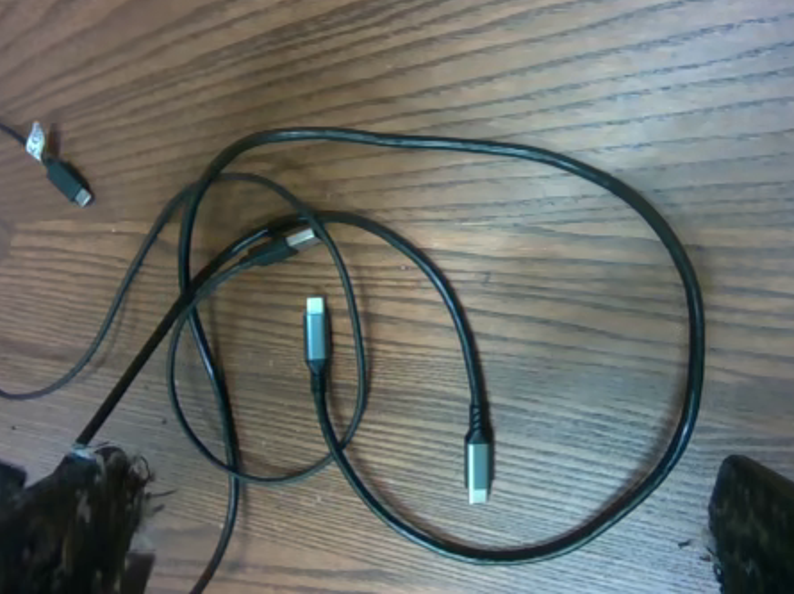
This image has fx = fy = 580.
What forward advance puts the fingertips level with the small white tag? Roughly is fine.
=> 23 centimetres
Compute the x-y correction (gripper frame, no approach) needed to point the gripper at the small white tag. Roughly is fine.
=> Left: 21 centimetres, up: 1 centimetre
